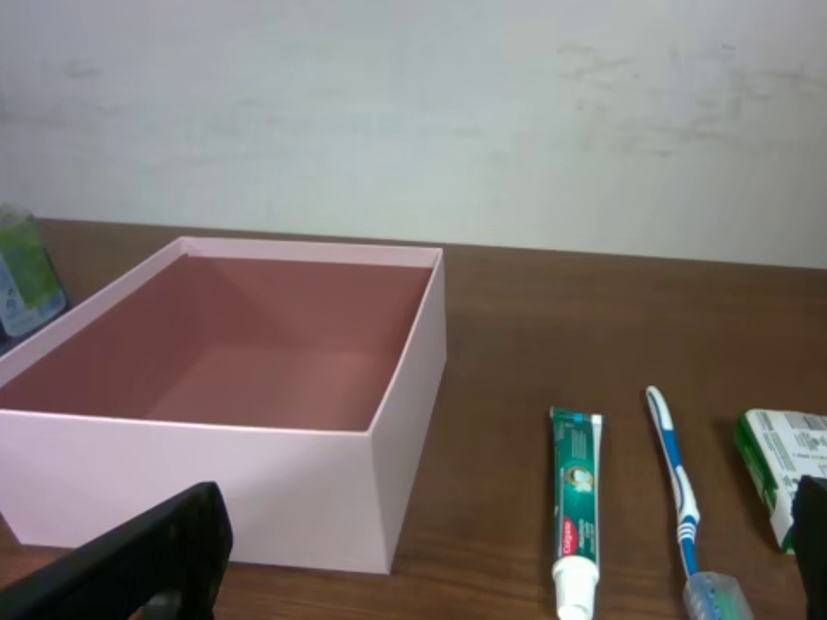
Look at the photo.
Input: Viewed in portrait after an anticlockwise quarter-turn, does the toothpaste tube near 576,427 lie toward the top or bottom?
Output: top
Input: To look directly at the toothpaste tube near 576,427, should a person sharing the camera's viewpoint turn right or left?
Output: right
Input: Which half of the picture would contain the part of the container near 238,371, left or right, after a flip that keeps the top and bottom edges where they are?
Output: right
